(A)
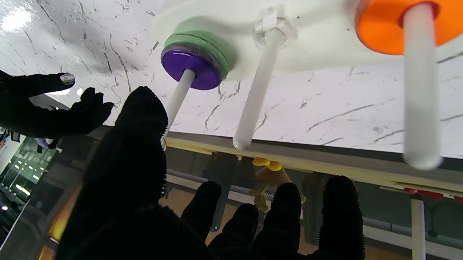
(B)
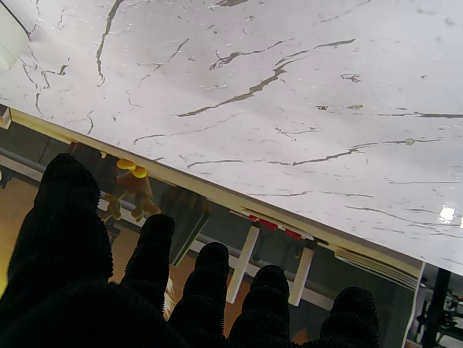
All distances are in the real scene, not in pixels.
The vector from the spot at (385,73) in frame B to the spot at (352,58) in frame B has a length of 1.6 cm.
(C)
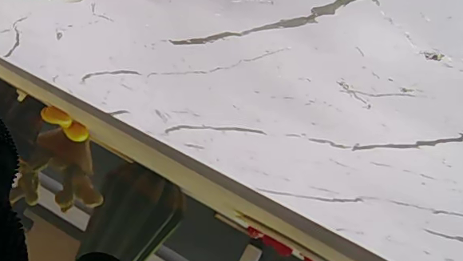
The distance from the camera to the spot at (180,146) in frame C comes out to 39.5 cm.
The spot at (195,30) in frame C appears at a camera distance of 22.8 cm.
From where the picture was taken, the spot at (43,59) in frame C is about 38.2 cm away.
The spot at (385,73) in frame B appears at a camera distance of 13.0 cm.
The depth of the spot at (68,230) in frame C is 63.4 cm.
